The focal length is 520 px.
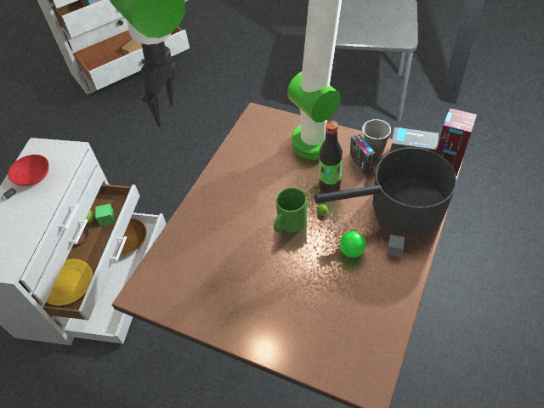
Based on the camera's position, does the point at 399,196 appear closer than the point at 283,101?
Yes

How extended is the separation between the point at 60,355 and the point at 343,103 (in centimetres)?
183.2

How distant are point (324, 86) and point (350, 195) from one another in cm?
30.0

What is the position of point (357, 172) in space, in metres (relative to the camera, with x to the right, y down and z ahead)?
(0.243, -0.091, 1.464)

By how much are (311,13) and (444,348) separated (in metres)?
1.36

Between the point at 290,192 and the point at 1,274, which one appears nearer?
the point at 290,192

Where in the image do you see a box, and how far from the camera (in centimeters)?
(362,153), 142.3 centimeters

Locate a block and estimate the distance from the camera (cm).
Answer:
[395,246], 126.3 cm

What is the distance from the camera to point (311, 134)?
1459 mm

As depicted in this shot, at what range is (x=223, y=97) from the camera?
2903mm

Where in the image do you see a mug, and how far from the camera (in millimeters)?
(291, 203), 1377 millimeters

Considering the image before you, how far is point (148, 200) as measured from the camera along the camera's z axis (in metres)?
2.48

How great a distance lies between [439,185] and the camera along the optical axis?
138.5 centimetres

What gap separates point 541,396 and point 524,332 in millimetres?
239

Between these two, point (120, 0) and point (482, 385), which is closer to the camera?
point (120, 0)

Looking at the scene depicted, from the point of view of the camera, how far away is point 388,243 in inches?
51.64

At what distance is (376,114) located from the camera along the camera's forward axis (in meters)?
2.74

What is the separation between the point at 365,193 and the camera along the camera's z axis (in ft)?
4.16

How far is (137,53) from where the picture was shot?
9.078 feet

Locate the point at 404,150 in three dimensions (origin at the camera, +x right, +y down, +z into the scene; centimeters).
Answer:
(34.8, -14.2, 135.6)
